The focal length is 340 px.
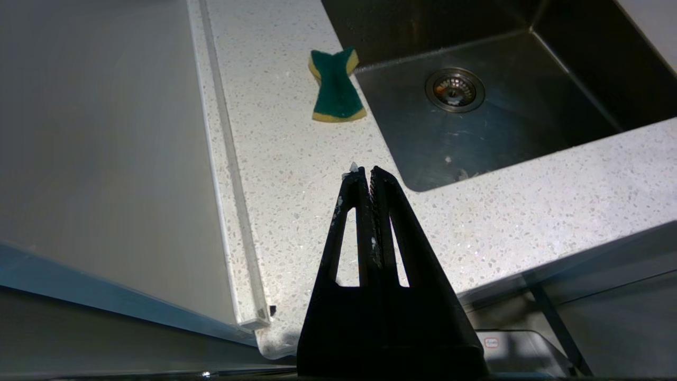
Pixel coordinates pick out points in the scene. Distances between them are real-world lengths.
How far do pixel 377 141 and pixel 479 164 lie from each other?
0.306 m

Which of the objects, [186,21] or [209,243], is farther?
[186,21]

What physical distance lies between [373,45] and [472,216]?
0.471 m

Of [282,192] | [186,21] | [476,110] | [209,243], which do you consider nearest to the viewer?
[209,243]

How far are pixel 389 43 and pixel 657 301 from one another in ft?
2.331

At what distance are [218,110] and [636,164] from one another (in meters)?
0.426

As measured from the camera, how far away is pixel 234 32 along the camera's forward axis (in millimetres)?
444

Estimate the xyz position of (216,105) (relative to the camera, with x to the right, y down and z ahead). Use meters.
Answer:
(-0.121, -0.096, 0.353)

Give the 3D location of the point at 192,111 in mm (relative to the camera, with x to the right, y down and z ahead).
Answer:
(-133, -82, 322)

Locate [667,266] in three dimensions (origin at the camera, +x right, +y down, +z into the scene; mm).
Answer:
(598, 119, 608)

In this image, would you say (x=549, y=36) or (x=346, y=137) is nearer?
(x=346, y=137)

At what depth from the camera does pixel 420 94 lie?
2.186 ft

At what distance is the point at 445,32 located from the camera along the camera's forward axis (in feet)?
2.226

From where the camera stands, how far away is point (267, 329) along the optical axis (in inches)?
10.86

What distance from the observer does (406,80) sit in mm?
682

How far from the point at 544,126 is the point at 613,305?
44.4 centimetres

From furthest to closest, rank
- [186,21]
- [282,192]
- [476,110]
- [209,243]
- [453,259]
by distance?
[476,110], [186,21], [282,192], [453,259], [209,243]

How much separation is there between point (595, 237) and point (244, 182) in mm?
334

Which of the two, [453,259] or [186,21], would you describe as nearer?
[453,259]

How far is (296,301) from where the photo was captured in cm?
28.7

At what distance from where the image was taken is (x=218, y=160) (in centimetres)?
31.8

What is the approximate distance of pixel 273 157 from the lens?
357 millimetres

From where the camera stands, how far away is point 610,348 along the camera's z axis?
30.82 inches
